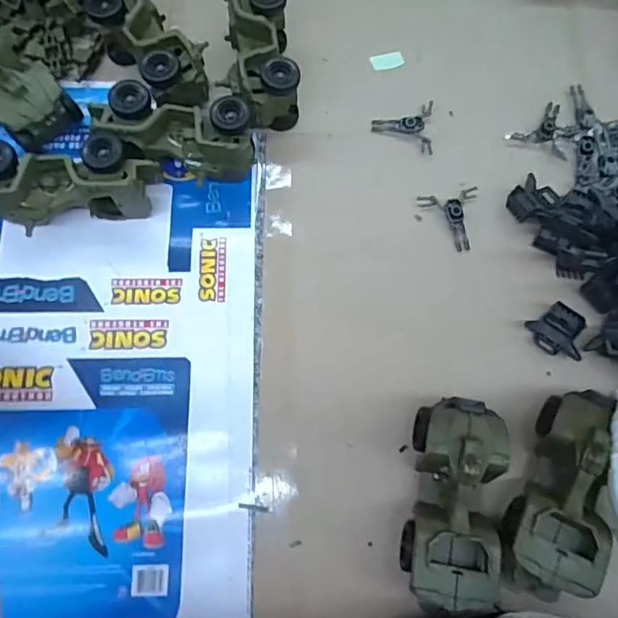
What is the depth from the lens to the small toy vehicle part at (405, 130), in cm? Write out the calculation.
Edge pixels: (370, 127), (425, 127)
Actual size across the line of sight ~ 6.9 cm
Apparent size = 425 - 370 = 55 px
Focal length ~ 510 px
Depth = focal length * actual size / apparent size = 510 * 6.9 / 55 = 64.0 cm
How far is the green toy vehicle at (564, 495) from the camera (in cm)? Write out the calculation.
Edge pixels: (557, 395), (554, 601)
Actual size across the line of sight ~ 19.8 cm
Apparent size = sqrt((557 - 554)**2 + (601 - 395)**2) = 206 px
Depth = focal length * actual size / apparent size = 510 * 19.8 / 206 = 49.0 cm
